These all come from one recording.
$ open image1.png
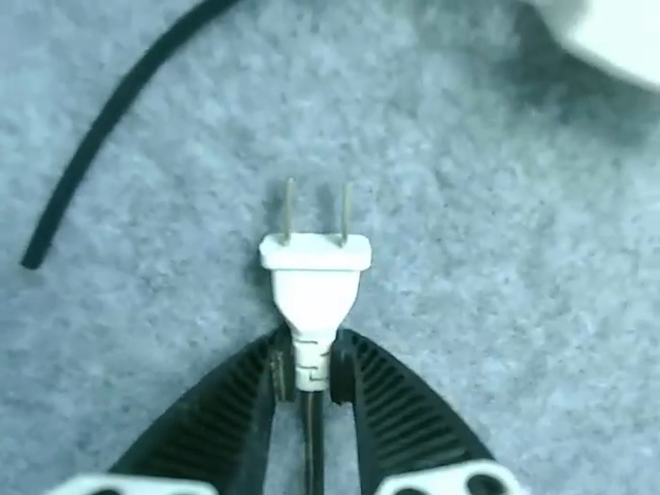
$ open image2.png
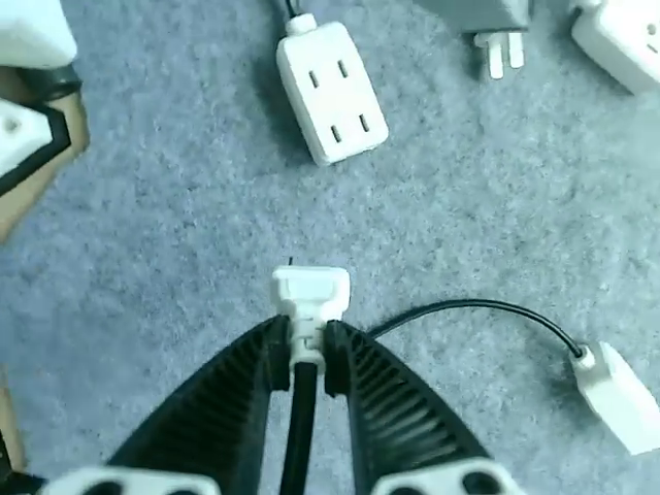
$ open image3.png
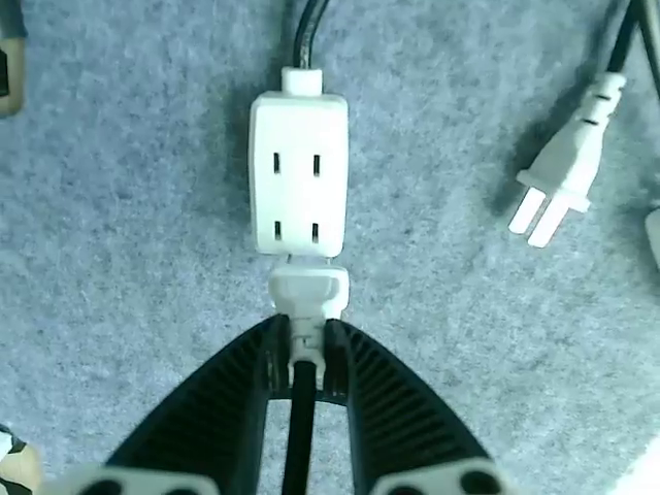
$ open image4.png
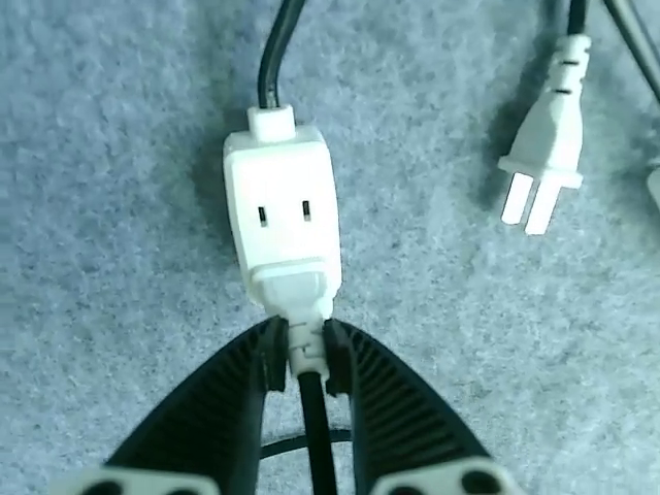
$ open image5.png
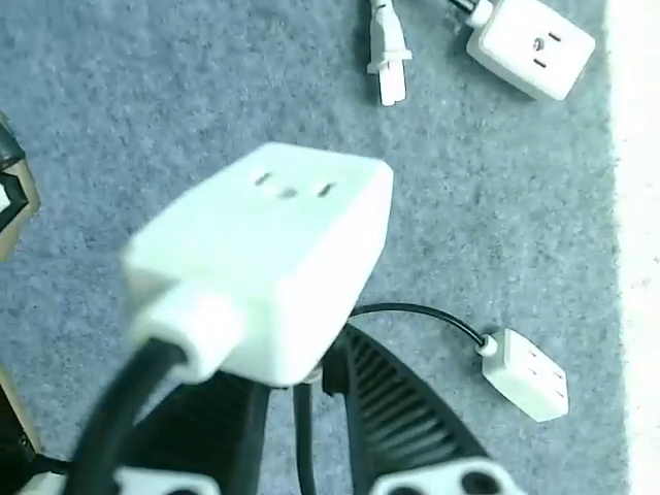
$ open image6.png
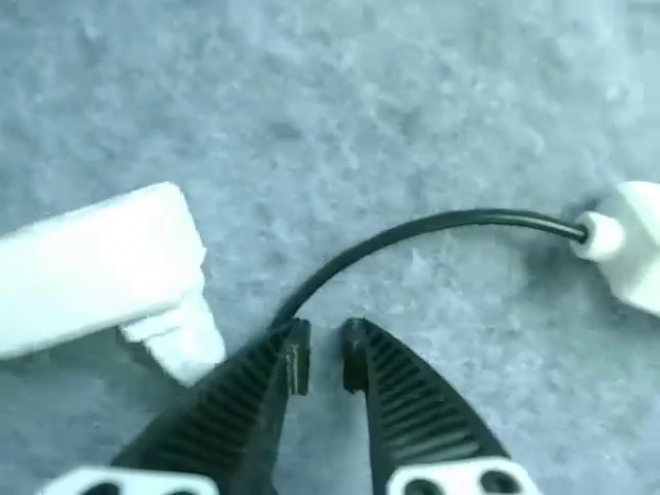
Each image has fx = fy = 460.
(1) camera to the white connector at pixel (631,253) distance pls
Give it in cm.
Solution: 11.8 cm
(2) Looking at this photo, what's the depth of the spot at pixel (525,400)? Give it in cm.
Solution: 14.5 cm
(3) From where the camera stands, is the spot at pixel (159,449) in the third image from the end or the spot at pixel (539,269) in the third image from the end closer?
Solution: the spot at pixel (159,449) in the third image from the end
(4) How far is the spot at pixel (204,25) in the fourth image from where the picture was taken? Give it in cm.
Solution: 15.0 cm
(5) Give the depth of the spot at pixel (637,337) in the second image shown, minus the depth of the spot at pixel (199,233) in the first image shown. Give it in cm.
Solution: 12.2 cm
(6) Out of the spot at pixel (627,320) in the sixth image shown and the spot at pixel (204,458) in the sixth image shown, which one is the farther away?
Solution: the spot at pixel (627,320) in the sixth image shown
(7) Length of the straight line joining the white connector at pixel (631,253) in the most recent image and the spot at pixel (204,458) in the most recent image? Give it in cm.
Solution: 10.9 cm
